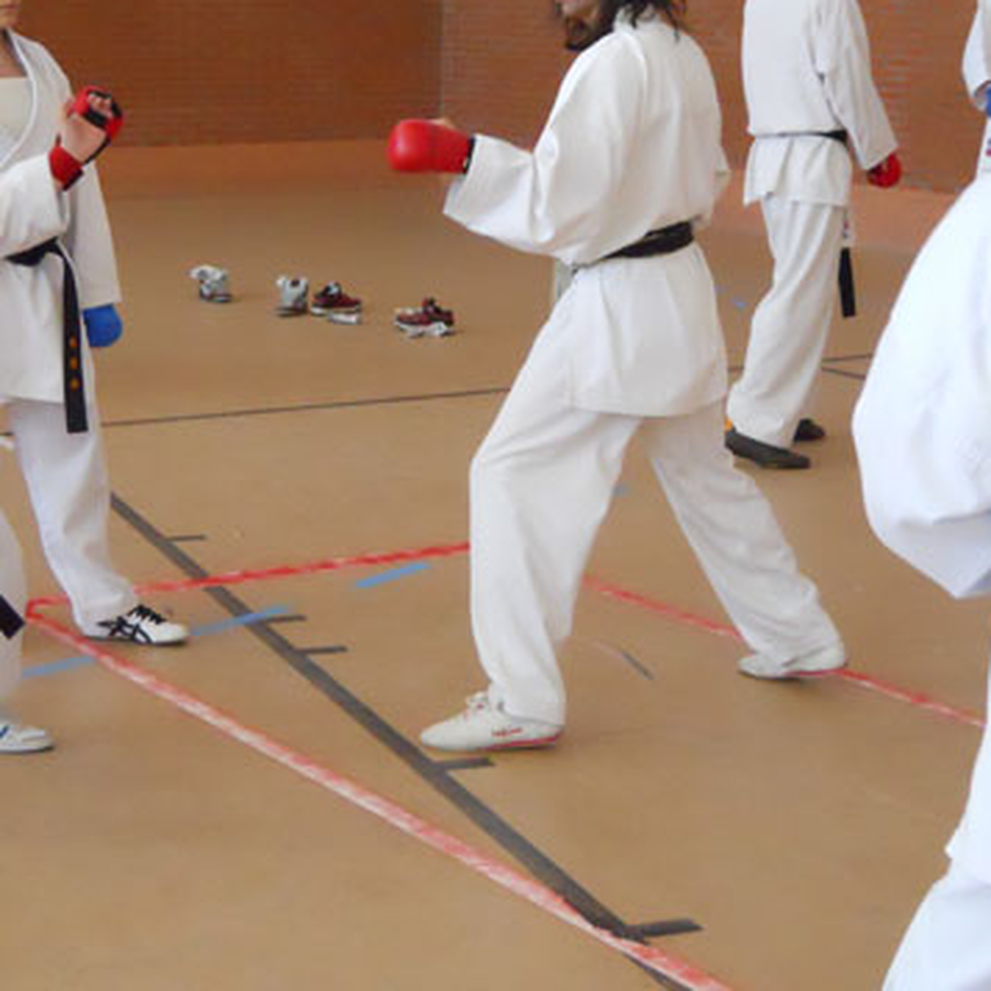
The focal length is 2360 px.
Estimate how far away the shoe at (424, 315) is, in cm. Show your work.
Opposite edges: (393, 318), (455, 317)
Actual span across the line of sight ≈ 27.5 cm
Span in pixels = √((455 - 393)² + (318 - 317)²) = 62 px
Depth = focal length · actual span / span in pixels = 2360 · 27.5 / 62 = 1046.8 cm
